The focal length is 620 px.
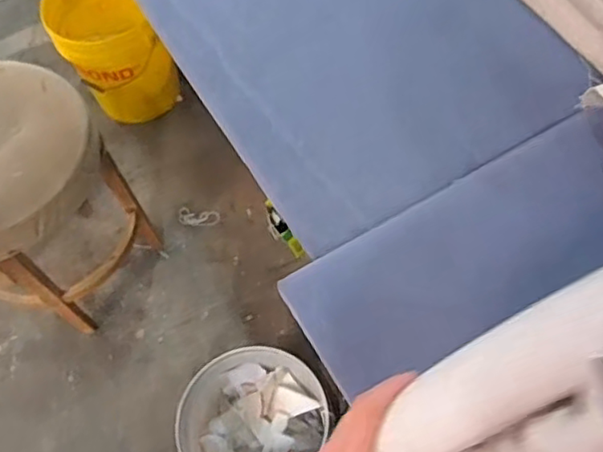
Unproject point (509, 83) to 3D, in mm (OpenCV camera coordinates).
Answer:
(346, -237, 1022)

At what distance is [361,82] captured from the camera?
106.6 cm

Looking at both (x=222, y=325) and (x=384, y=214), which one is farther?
(x=222, y=325)

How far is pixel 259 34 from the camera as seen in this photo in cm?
114.5

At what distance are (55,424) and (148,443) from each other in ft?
0.839

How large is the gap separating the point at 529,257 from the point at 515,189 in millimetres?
106

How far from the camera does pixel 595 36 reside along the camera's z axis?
0.991m

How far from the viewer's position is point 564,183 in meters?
0.933

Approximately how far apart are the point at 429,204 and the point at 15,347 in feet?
4.191

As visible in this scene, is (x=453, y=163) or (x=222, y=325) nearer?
(x=453, y=163)

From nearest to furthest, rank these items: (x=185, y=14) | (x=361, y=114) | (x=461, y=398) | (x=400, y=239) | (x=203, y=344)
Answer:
(x=461, y=398) < (x=400, y=239) < (x=361, y=114) < (x=185, y=14) < (x=203, y=344)

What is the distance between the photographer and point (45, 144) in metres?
1.299

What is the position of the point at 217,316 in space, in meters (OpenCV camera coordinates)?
(-0.223, 0.246, 1.679)

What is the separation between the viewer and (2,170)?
1.278 meters

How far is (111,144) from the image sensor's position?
6.709ft

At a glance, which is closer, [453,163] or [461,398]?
[461,398]

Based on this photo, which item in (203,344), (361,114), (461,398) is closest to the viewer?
(461,398)

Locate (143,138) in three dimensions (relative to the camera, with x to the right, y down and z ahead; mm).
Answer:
(-500, -276, 2024)

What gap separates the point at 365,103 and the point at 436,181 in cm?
18.7

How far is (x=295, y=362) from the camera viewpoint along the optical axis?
4.389 ft

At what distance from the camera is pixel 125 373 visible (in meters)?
1.654

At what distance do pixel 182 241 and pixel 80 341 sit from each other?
38.8cm

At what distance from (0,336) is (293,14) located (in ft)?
3.948
